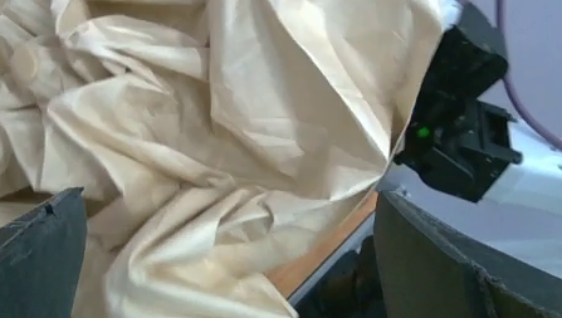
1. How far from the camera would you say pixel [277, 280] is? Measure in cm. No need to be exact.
67
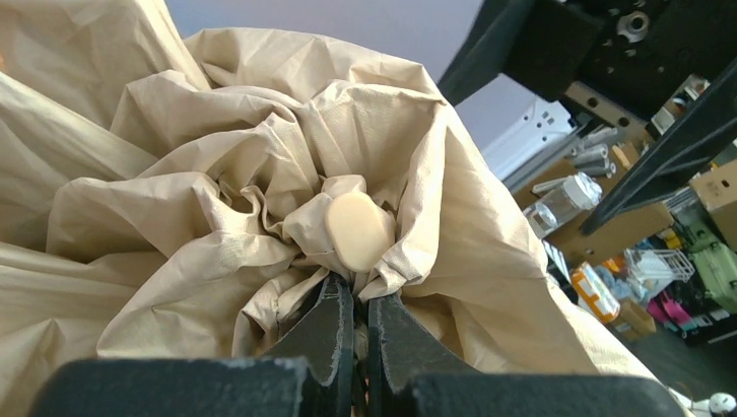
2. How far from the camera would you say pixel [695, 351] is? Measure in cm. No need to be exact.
363
